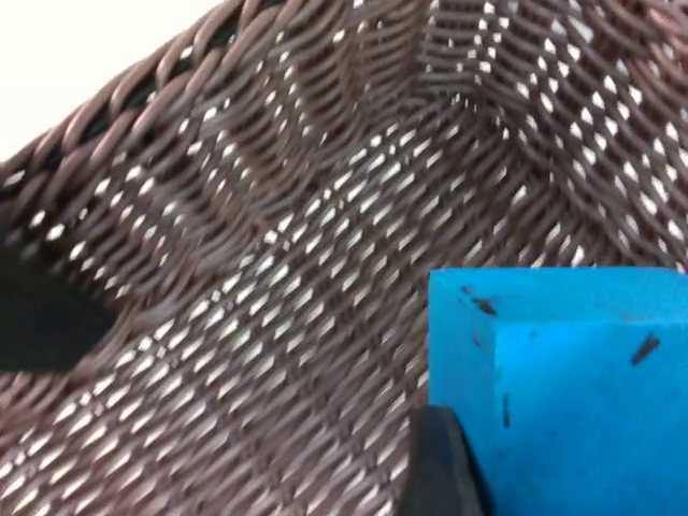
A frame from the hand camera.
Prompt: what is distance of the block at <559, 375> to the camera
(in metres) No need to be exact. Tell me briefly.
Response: 0.08 meters.

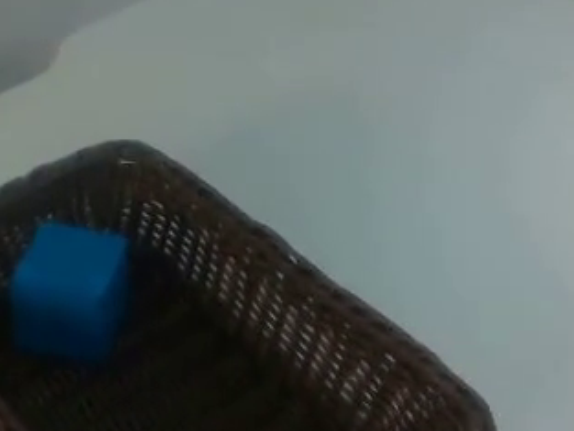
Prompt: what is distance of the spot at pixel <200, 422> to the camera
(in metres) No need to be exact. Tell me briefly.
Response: 0.57 meters.

